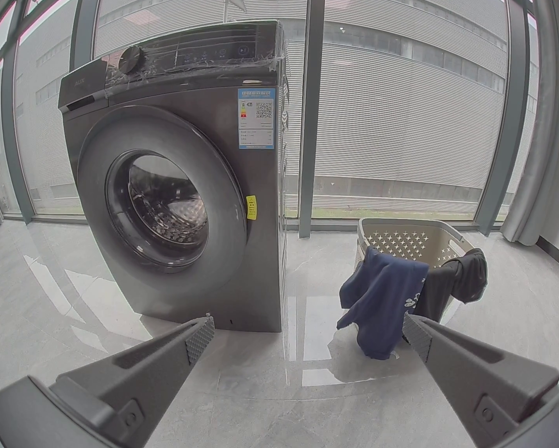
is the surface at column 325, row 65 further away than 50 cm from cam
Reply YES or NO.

YES

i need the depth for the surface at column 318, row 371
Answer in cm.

~53.4 cm

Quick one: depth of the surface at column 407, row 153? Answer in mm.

~1072 mm

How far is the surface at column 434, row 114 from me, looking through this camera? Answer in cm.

~93.3 cm

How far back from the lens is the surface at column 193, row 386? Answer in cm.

~49.4 cm

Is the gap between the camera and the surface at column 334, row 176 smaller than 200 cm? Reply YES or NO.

YES

